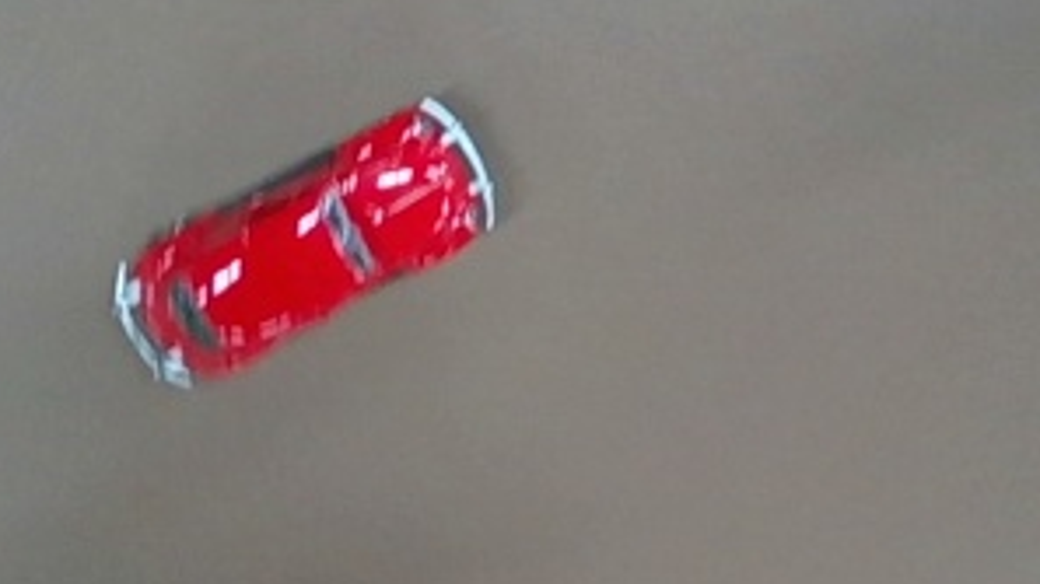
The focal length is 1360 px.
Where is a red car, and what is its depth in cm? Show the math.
Location: (379, 208)
Opposite edges: (128, 335), (482, 158)
Apparent size = sqrt((482 - 128)**2 + (335 - 158)**2) = 396 px
Physical size ~ 12.1 cm
Distance = focal length * physical size / apparent size = 1360 * 12.1 / 396 = 41.6 cm
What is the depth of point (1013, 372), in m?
0.445
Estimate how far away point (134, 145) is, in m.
0.408
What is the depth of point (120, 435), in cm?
43.0
